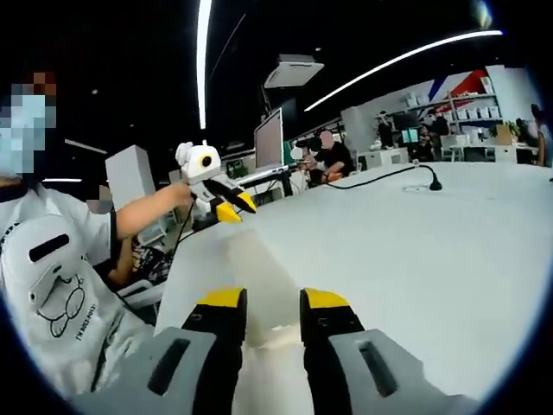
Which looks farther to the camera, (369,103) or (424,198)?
(369,103)

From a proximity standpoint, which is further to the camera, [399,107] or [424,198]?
[399,107]

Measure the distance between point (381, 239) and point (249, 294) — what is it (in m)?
0.19

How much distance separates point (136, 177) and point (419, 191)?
4885mm

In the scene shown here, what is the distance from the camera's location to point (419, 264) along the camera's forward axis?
14.2cm

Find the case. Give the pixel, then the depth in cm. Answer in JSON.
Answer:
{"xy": [259, 259], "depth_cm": 27.5}

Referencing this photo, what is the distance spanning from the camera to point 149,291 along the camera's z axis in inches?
14.71

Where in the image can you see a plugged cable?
[432, 183]

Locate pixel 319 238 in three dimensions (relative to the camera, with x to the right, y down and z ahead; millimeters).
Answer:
(75, 52, 294)

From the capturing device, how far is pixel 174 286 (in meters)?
0.24

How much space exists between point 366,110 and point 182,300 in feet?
18.91

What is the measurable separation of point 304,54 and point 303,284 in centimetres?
354.8

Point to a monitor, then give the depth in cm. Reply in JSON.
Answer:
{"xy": [268, 138], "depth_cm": 79.6}

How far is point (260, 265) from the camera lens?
0.840 feet

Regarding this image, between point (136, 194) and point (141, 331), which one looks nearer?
point (141, 331)

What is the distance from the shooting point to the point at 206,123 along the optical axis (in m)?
4.38

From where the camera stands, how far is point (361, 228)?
0.28 metres

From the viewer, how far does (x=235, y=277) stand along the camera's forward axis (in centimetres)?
23.9

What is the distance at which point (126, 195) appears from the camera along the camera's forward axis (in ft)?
11.03

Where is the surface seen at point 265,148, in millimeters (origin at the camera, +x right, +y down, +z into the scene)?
(-41, -278, 832)
